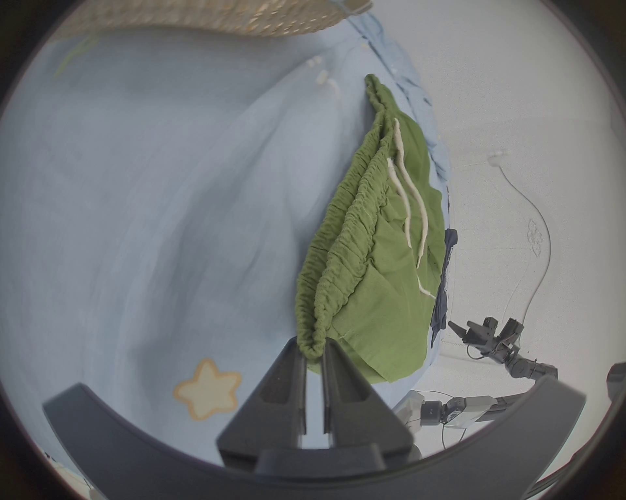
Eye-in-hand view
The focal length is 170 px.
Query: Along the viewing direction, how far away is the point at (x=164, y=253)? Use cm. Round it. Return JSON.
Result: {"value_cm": 5}
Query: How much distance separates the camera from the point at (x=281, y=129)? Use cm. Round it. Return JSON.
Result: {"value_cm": 9}
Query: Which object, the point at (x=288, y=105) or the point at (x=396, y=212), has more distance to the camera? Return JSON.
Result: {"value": "point at (x=396, y=212)"}
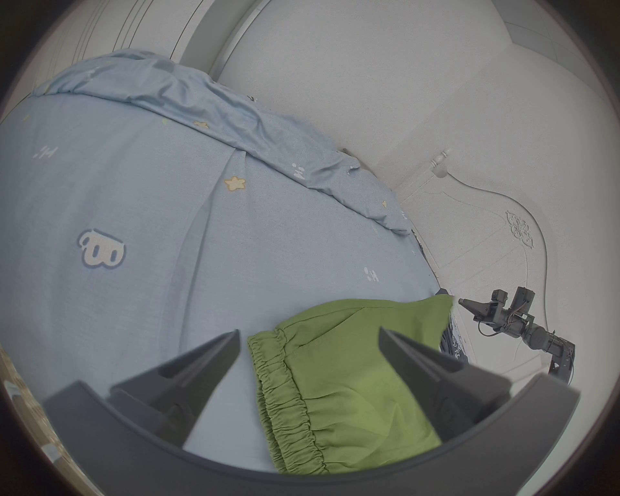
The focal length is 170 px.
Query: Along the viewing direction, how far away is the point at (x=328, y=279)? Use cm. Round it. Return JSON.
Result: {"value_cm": 25}
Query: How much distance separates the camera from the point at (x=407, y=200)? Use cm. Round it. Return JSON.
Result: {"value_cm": 109}
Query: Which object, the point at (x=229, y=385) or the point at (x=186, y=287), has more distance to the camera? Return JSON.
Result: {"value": "point at (x=186, y=287)"}
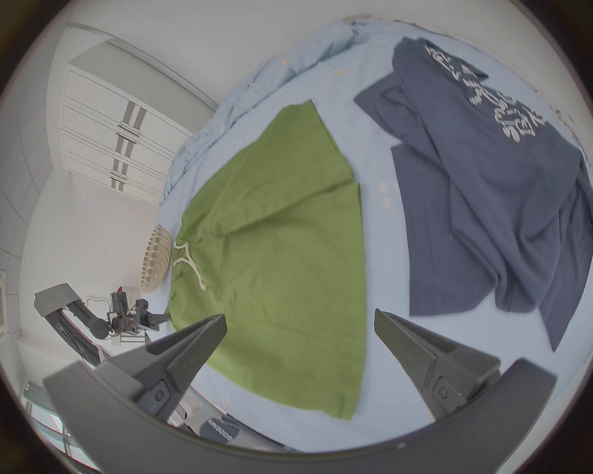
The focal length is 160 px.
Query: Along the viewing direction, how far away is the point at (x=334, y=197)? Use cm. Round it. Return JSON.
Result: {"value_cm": 18}
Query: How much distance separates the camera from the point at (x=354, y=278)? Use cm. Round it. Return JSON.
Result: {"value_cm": 15}
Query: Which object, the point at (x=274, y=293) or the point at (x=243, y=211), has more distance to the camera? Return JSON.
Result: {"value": "point at (x=243, y=211)"}
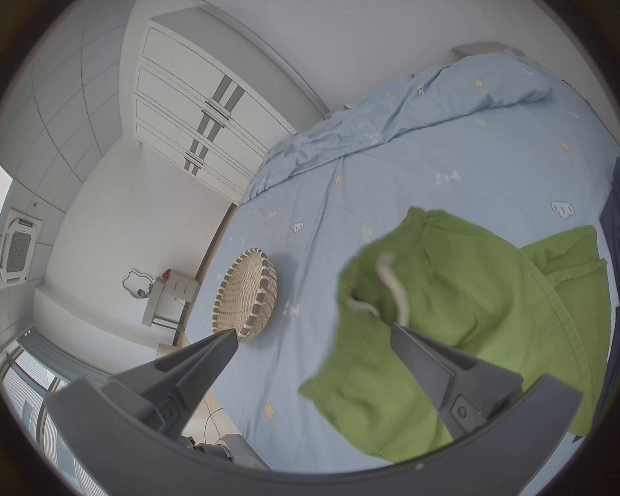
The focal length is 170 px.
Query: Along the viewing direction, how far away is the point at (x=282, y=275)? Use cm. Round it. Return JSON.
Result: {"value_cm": 44}
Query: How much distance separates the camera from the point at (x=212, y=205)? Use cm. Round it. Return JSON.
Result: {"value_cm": 290}
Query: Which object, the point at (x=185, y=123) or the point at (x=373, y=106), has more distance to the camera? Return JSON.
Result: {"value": "point at (x=185, y=123)"}
